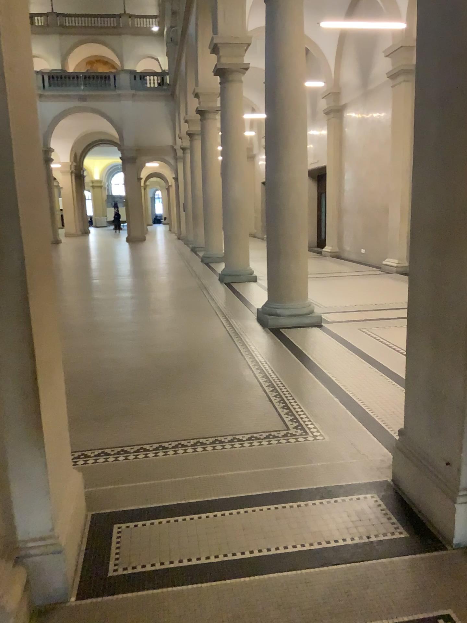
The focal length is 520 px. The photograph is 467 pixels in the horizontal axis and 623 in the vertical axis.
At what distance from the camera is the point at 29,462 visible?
6.64 ft

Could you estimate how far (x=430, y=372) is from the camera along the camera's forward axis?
2.50m

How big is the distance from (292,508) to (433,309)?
3.97ft

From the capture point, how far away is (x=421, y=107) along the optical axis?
2334 millimetres

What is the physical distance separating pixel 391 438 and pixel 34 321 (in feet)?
7.88

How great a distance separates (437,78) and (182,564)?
237cm

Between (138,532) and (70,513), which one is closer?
(70,513)

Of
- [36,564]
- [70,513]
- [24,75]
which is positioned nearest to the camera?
[24,75]

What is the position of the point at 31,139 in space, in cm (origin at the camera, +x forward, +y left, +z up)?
(183, 71, 59)

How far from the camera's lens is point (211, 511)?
260cm

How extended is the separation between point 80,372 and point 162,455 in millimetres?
1825

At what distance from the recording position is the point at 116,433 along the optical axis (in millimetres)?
3570

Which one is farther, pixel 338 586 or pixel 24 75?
pixel 338 586

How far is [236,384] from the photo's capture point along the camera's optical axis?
4.44 meters

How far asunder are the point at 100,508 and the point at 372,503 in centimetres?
139

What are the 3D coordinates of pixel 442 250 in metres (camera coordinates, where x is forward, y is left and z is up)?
(2.40, -0.97, 0.25)

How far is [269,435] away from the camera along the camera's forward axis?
11.4ft

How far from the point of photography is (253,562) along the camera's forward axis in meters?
2.22

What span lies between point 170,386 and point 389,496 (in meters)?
2.24

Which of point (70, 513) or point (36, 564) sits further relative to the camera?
point (70, 513)

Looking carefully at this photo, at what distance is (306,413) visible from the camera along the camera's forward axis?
12.5 ft

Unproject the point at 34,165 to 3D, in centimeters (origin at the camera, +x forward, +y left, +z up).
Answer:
(189, 72, 51)

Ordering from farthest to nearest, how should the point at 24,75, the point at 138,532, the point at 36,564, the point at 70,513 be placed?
the point at 138,532 → the point at 70,513 → the point at 36,564 → the point at 24,75
